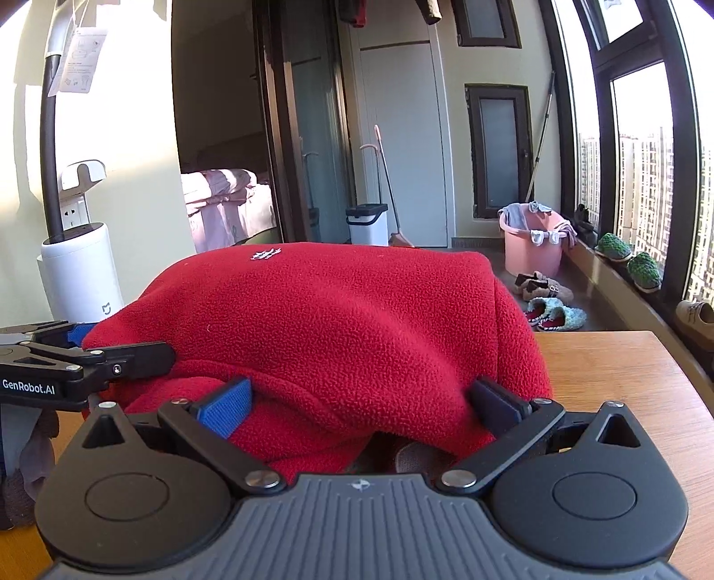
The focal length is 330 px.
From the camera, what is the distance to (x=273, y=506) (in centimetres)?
4.8

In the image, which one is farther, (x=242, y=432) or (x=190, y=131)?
(x=190, y=131)

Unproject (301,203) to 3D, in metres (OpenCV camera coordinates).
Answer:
(-0.279, -0.473, 1.518)

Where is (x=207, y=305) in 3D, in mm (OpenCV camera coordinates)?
(-82, 1, 165)

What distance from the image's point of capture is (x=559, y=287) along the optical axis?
1365 mm

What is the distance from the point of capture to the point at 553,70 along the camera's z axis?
4.948 feet

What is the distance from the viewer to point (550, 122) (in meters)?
1.686

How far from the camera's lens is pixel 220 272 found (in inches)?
7.13

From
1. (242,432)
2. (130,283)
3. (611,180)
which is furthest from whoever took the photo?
(611,180)

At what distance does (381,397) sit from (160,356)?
0.123 meters

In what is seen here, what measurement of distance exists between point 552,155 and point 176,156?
213.7 cm

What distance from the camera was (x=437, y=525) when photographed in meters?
0.045

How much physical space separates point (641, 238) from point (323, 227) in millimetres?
1843

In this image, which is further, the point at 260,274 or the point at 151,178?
the point at 151,178

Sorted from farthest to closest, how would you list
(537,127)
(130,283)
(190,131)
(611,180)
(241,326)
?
(537,127) → (190,131) → (611,180) → (130,283) → (241,326)

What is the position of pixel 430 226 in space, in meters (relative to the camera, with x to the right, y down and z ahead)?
(0.485, -0.532, 2.240)

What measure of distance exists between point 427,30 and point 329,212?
1.471 meters

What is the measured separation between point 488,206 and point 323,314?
7.428ft

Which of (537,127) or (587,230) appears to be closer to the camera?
(587,230)

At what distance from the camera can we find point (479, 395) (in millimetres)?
111

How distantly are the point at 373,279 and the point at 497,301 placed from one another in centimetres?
5.8

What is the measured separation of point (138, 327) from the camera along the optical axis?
179 mm

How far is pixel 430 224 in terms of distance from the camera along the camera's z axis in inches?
87.87
